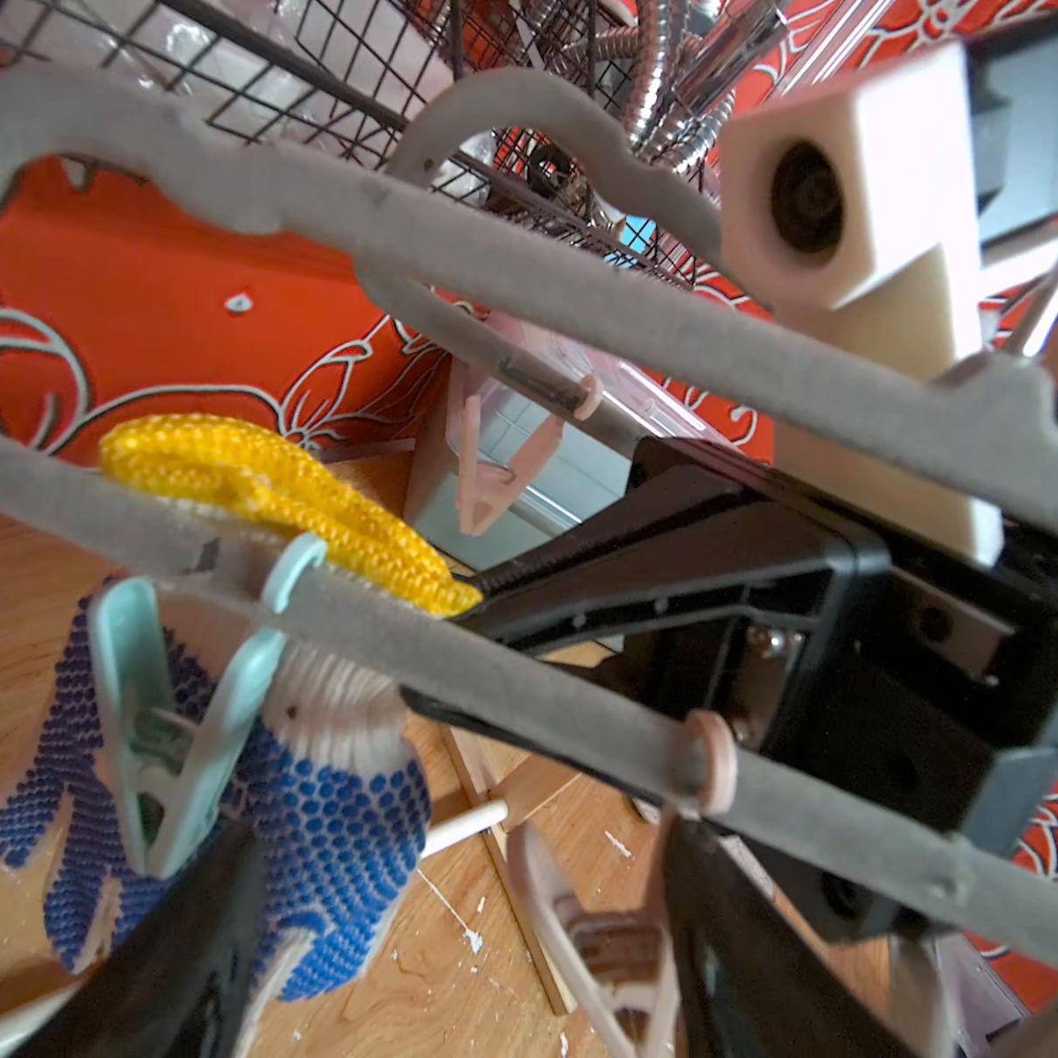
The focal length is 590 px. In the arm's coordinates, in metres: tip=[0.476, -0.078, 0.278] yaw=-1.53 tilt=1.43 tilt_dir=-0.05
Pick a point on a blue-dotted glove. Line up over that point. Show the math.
Blue-dotted glove: pixel (328, 791)
Where the gripper would land: (290, 987)
Offset right in the image: about -0.013 m (as if seen from straight overhead; perspective puts the point's pixel right of the landing spot)
Offset up in the image: about 0.018 m
Image right, in the arm's axes = (cos(yaw), sin(yaw)) = (cos(-1.53), sin(-1.53)) = (0.041, -0.999)
Image up, in the arm's axes = (-sin(yaw), cos(yaw)) = (0.999, 0.041)
Move = offset right * image right + offset up * image up = -0.013 * (0.041, -0.999) + 0.018 * (0.999, 0.041) = (0.017, 0.014) m
New position = tip + move = (0.476, -0.078) + (0.017, 0.014) = (0.493, -0.064) m
Distance to move = sqrt(0.017^2 + 0.014^2) = 0.022 m
Lined up to begin with (within 0.02 m)? 0.022 >= 0.02, so no
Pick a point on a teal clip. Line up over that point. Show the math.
Teal clip: pixel (181, 809)
Where the gripper would land: (290, 987)
Offset right in the image: about -0.039 m
Offset up in the image: about 0.010 m
Image right, in the arm's axes = (cos(yaw), sin(yaw)) = (cos(-1.53), sin(-1.53)) = (0.041, -0.999)
Image up, in the arm's axes = (-sin(yaw), cos(yaw)) = (0.999, 0.041)
Move = offset right * image right + offset up * image up = -0.039 * (0.041, -0.999) + 0.010 * (0.999, 0.041) = (0.008, 0.039) m
New position = tip + move = (0.476, -0.078) + (0.008, 0.039) = (0.484, -0.039) m
Distance to move = sqrt(0.008^2 + 0.039^2) = 0.040 m
Lined up to begin with (within 0.02 m)? 0.040 >= 0.02, so no
